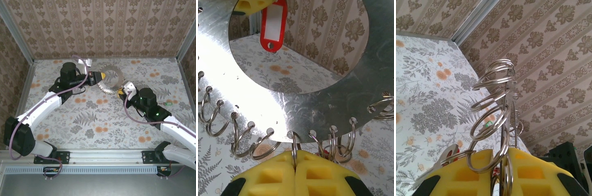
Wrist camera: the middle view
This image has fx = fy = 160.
the red tag seen at [273, 27] z-depth: 14.5 centimetres
the spot at [233, 161]/the spot at [274, 178] closer to camera: the spot at [274, 178]
farther from camera (the spot at [375, 159] vs the spot at [324, 78]): the spot at [324, 78]
distance from camera to the spot at [377, 92]: 9.0 centimetres
line length the red tag seen at [273, 27] to the spot at [233, 161]: 27.8 centimetres
the spot at [377, 92] distance from the spot at [264, 65]: 52.9 centimetres
